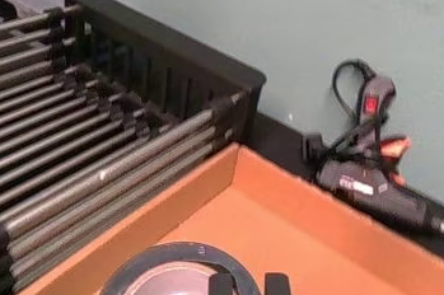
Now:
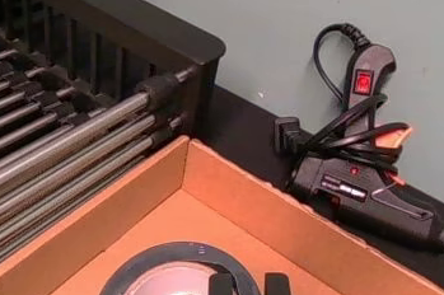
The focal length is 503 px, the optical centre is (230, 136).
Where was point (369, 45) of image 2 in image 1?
[375, 75]
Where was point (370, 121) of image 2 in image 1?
[376, 134]
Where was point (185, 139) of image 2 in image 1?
[235, 145]
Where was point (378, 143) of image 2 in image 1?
[383, 150]
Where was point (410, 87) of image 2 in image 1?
[407, 108]
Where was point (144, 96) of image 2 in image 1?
[208, 112]
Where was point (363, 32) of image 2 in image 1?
[370, 66]
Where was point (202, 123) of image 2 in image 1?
[248, 135]
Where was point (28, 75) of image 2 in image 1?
[110, 100]
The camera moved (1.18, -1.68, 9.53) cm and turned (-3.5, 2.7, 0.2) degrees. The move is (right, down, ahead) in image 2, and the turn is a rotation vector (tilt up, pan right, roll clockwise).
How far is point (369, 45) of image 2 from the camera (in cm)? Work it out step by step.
Match in image 1: (375, 75)
Lens distortion: small
With the camera's turn undone = (375, 75) rotated by (3.5, -2.7, -0.2) degrees = (351, 44)
Parallax in x = 351 - 369 = -18 px
Pixels from centre = 351 - 230 = 121 px
Depth = (focal length * move right - pixels from centre * move ahead) / parallax = (503 * 1.18 - 121 * 9.53) / (-18) = (593.54 - 1153.13) / (-18) = -559.59 / (-18) = 31.1 cm
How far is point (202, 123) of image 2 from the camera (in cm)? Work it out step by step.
Match in image 1: (248, 135)
Lens distortion: small
With the camera's turn undone = (248, 135) rotated by (3.5, -2.7, -0.2) degrees = (224, 104)
Parallax in x = 224 - 202 = 22 px
Pixels from centre = 224 - 230 = -6 px
Depth = (focal length * move right - pixels from centre * move ahead) / parallax = (503 * 1.18 - (-6) * 9.53) / 22 = (593.54 - (-57.18)) / 22 = 650.72 / 22 = 29.6 cm
